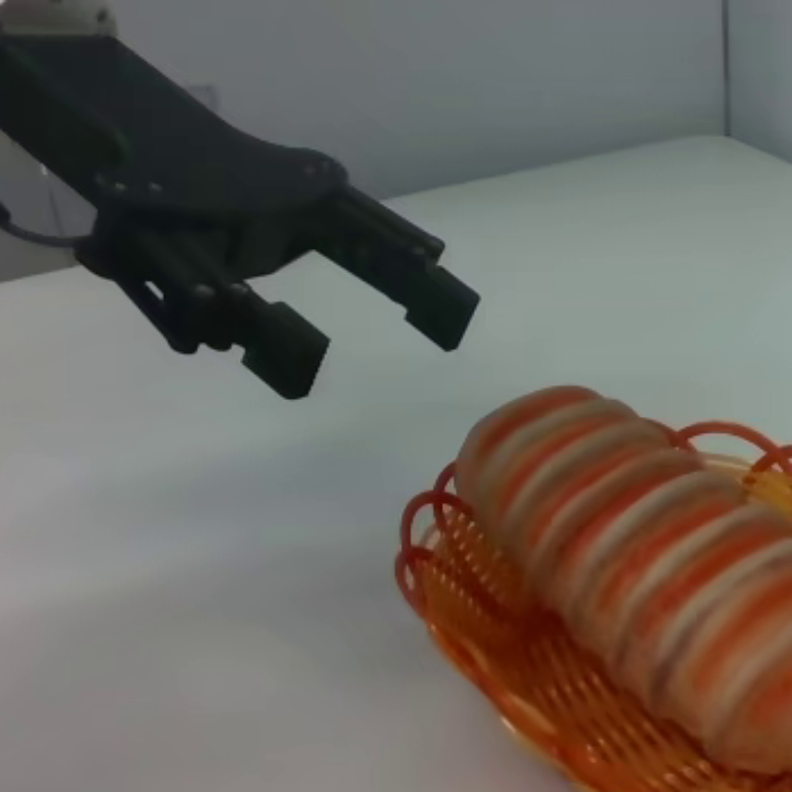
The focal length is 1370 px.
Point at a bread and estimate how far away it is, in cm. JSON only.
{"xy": [720, 616], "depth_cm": 33.9}
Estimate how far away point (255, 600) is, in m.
0.45
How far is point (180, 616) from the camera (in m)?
0.45
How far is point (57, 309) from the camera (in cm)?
70.2
